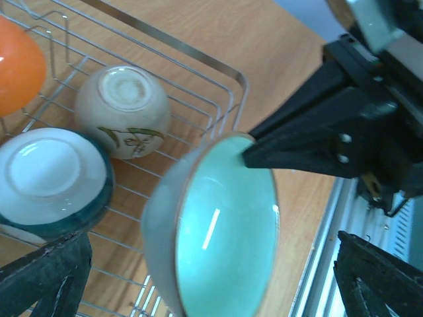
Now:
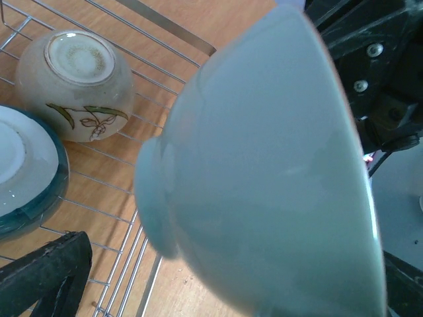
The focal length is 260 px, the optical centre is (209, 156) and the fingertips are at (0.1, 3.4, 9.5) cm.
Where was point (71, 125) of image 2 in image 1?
[116, 144]
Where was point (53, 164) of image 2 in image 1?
[101, 177]
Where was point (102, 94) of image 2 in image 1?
[142, 117]
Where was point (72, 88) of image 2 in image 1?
[118, 114]
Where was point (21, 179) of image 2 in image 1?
[76, 189]
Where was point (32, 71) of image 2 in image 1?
[87, 100]
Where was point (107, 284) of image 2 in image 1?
[143, 286]
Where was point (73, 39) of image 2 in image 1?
[120, 73]
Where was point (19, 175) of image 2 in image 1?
[75, 186]
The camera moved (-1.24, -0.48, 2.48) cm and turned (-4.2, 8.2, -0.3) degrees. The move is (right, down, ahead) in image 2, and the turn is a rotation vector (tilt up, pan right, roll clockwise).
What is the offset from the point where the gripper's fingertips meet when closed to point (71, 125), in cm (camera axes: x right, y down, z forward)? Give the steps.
Match in image 1: (116, 144)
Lens distortion: small
Corrected for the turn = (116, 144) rotated by (4.2, -8.2, 0.3) degrees = (71, 123)
Parallax in y = 123 - 125 = -2 px, too small to triangulate
Depth ≈ 24.3 cm
Right of the camera ≈ -13.1 cm
Down from the camera ≈ -3.0 cm
From the fingertips = (right, down, depth) - fingertips = (-13.1, -3.0, 24.3) - (0.1, 3.4, 9.5) = (-13.2, -6.4, 14.8) cm
Between the fingers? no
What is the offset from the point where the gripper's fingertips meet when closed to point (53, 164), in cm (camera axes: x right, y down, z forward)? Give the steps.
Match in image 1: (101, 177)
Lens distortion: small
Corrected for the turn = (101, 177) rotated by (4.2, -8.2, 0.3) degrees = (55, 158)
Parallax in y = 158 - 164 = -6 px, too small to triangulate
Depth ≈ 20.7 cm
Right of the camera = (x - centre x) × depth / focal length = (53 - 209) × 20.7 / 260 = -12.4 cm
Down from the camera = (y - centre y) × depth / focal length = (164 - 156) × 20.7 / 260 = 0.6 cm
From the fingertips = (right, down, depth) - fingertips = (-12.4, 0.6, 20.7) - (0.1, 3.4, 9.5) = (-12.5, -2.8, 11.2) cm
Between the fingers? no
